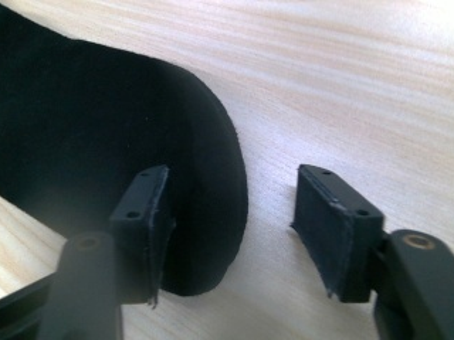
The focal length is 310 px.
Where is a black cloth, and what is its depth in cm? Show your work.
Position in the image: (46, 114)
Endpoints: (29, 213), (108, 48)
Apparent size = √((108 - 29)² + (213 - 48)²) = 183 px
Actual size ≈ 8.0 cm
Depth = focal length · actual size / apparent size = 310 · 8.0 / 183 = 13.6 cm
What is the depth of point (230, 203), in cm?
9.7
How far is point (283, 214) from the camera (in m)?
0.12
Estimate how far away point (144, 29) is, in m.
0.16
